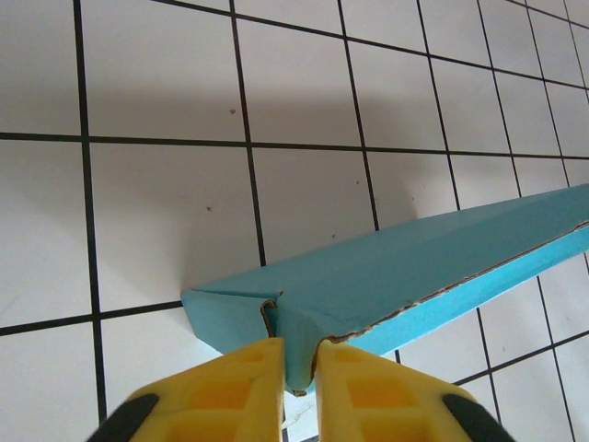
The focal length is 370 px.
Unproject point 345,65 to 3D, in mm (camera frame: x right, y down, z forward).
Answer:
(44, -132, 305)

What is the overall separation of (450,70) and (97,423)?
40.9 cm

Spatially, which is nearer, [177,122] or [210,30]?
[177,122]

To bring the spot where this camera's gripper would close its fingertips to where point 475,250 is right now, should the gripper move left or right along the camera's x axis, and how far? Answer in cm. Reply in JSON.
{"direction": "right", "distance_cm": 6.7}

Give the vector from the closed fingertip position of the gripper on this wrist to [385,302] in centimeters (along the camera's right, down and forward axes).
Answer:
(2.5, -1.2, 0.9)

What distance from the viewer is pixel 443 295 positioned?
0.110m

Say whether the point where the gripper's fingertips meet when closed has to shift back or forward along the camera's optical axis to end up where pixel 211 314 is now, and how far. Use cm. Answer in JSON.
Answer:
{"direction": "forward", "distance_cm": 7.5}

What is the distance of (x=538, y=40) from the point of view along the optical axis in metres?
0.458

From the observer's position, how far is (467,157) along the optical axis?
0.355 m

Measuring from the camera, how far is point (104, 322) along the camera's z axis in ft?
0.642

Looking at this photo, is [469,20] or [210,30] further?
[469,20]

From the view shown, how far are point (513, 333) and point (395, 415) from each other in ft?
1.145

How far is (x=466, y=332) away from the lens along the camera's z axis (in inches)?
12.34

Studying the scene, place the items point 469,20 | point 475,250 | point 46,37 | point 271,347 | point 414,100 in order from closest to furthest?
point 271,347 < point 475,250 < point 46,37 < point 414,100 < point 469,20

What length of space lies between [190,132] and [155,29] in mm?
72

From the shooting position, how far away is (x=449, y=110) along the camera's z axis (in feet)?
1.166

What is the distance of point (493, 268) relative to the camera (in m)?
0.124

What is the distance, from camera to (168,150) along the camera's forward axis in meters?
0.227

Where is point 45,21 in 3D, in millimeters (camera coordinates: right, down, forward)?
(-143, -116, 208)

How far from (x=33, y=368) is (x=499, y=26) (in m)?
0.537

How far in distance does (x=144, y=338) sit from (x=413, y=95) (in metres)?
0.299

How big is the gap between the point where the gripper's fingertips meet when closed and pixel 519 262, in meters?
0.096

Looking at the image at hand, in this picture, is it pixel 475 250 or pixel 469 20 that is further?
pixel 469 20

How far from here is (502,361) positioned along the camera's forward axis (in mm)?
327

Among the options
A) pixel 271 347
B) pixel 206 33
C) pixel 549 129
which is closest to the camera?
pixel 271 347

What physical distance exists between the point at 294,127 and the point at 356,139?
5.7 centimetres

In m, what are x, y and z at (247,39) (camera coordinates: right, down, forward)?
(-0.034, -0.135, 0.266)
